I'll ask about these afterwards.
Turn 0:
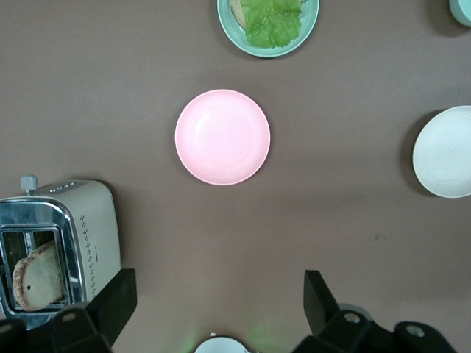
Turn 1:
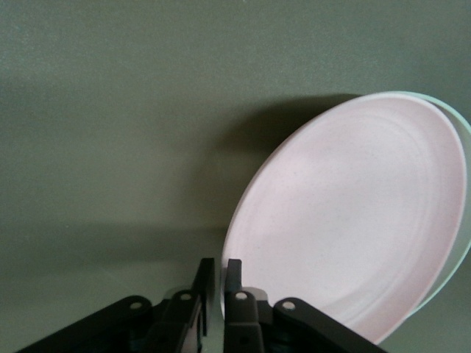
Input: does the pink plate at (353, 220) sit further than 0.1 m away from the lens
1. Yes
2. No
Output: 1. Yes
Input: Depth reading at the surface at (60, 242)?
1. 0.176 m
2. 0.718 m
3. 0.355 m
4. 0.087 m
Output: 1. 0.176 m
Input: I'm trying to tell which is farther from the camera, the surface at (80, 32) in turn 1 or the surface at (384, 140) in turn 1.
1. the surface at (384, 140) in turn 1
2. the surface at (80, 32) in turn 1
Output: 1. the surface at (384, 140) in turn 1
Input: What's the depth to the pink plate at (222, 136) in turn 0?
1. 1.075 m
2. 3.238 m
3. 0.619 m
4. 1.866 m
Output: 3. 0.619 m
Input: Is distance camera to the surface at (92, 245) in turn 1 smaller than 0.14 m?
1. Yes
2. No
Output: 2. No
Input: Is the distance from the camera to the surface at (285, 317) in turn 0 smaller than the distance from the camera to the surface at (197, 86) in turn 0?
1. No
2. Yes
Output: 1. No
